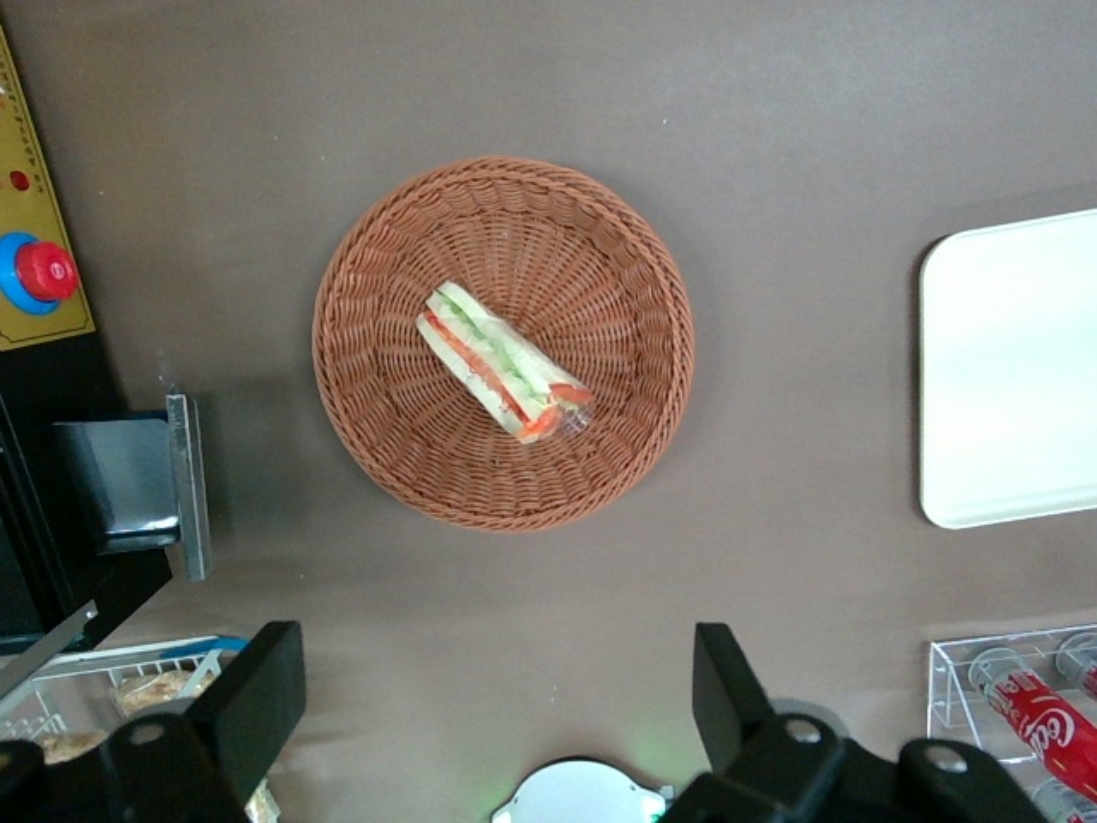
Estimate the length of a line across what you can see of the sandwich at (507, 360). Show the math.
Actual span ≈ 5.4 cm
Opposite edges: (477, 398), (524, 339)
Span in the image = √((524 − 477)² + (398 − 339)²) = 75 px
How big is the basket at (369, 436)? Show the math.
Actual span ≈ 29.1 cm
Opposite edges: (312, 344), (693, 344)
Span in the image = 693 − 312 = 381 px
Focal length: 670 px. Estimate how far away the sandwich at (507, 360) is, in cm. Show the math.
Depth = focal length × actual span ÷ span in the image = 670 × 5.4 ÷ 75 = 48.2 cm
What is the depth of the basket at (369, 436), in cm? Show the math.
Depth = focal length × actual span ÷ span in the image = 670 × 29.1 ÷ 381 = 51.2 cm
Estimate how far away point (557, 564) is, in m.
0.629
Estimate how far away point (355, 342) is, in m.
0.535
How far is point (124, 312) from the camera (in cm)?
55.6
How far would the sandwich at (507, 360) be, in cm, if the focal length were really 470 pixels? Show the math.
Depth = focal length × actual span ÷ span in the image = 470 × 5.4 ÷ 75 = 33.8 cm
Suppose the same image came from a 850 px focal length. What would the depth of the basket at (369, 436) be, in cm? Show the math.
Depth = focal length × actual span ÷ span in the image = 850 × 29.1 ÷ 381 = 64.9 cm
